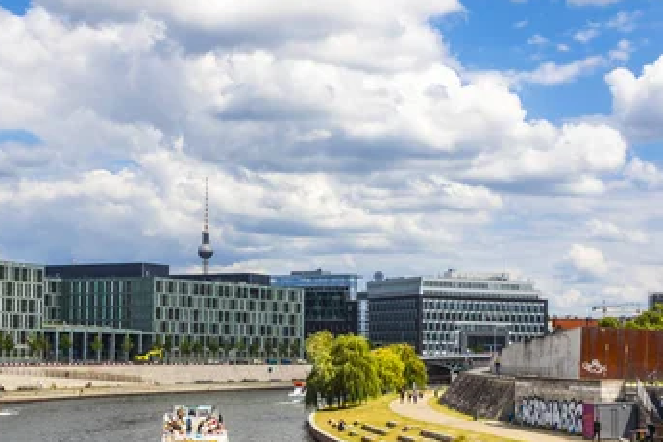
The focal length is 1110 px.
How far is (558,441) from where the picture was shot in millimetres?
76327

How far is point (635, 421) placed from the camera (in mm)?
77262

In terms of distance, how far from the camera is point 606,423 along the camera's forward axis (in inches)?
3006

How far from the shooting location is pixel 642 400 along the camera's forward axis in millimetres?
77394

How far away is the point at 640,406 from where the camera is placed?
7750 cm

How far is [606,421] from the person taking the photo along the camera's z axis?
76.4 m

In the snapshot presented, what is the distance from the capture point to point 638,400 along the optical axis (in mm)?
78139

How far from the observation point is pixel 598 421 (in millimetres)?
76170

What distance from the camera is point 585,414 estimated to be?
7774 centimetres
